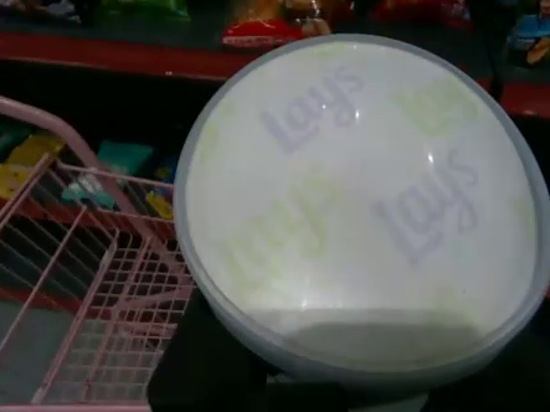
<question>Looking at this photo, is the point at [311, 8] farther from the camera than the point at [31, 142]?</question>
<answer>nope</answer>
<question>Looking at this photo, is the point at [212, 30] farther from the camera than the point at [519, 62]?</question>
<answer>yep</answer>
<question>Looking at this photo, is the point at [27, 50] farther from the camera than the point at [77, 209]?</question>
<answer>nope</answer>
<question>Please estimate how far the point at [519, 62] lies from the point at [27, 50]. Use cm.</question>
<answer>73.9</answer>
<question>How far does the point at [32, 147] lie from the point of view of this shot (cm)?</question>
<answer>106.2</answer>
<question>Distance, the point at [32, 147] to the point at [212, 30] (cm)?</question>
<answer>66.8</answer>
<question>how far the point at [31, 142] from the point at [77, 209]
Use cm.</question>
<answer>24.8</answer>
